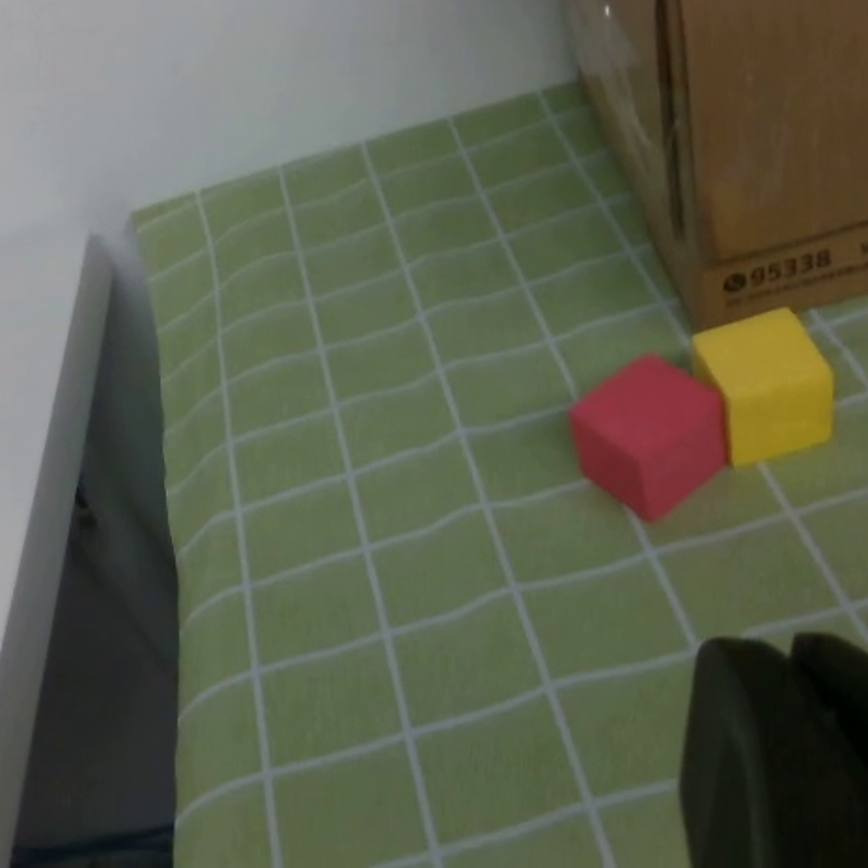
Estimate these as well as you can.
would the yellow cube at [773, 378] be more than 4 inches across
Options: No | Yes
No
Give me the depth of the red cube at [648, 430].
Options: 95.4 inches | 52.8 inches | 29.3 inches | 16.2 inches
16.2 inches
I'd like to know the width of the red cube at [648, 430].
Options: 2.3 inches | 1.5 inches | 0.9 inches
2.3 inches
